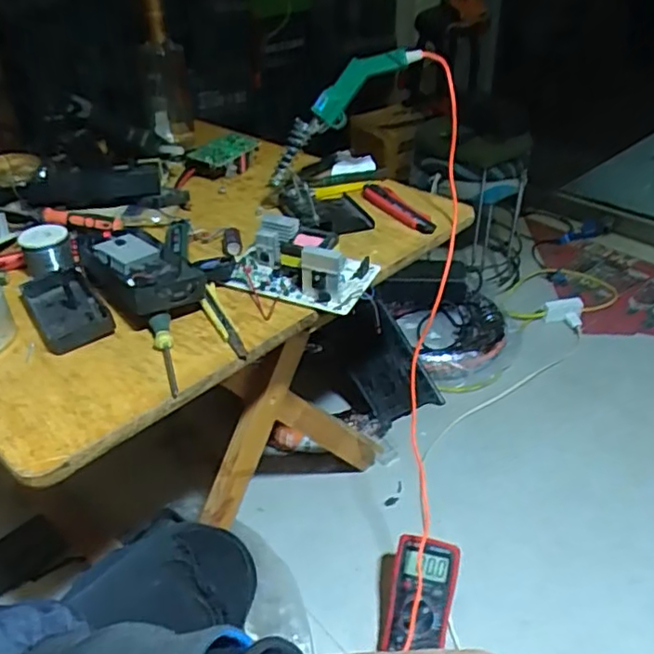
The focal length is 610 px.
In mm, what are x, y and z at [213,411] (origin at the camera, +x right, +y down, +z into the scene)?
(-216, 160, 1162)

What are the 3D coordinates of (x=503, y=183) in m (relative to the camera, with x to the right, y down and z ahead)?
(0.423, -0.345, 1.470)

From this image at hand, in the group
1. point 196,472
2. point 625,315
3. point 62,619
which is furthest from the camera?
point 625,315

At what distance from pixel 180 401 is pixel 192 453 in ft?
2.176

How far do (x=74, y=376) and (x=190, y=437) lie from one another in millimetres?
636

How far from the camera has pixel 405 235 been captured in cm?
77.5

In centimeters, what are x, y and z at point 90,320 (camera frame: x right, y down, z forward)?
(-23.4, -0.6, 60.7)

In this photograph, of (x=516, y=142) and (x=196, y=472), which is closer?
(x=196, y=472)

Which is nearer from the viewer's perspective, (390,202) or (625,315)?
(390,202)

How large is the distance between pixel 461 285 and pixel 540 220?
557mm

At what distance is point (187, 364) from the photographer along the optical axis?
586 millimetres

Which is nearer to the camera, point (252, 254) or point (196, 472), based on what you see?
point (252, 254)

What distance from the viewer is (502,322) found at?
57.91 inches

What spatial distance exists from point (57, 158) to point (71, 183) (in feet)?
0.395

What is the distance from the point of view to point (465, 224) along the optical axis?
0.834 meters

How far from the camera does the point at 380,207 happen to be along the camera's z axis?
2.799 ft

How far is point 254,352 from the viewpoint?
23.96 inches

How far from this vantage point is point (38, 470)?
0.480 metres

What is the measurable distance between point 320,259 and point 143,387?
0.221 meters

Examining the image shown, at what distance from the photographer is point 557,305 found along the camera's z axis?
1.517 m

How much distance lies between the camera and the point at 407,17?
1.879 metres

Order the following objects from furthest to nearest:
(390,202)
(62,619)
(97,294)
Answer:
(390,202) > (97,294) > (62,619)

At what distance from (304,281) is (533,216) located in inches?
56.85
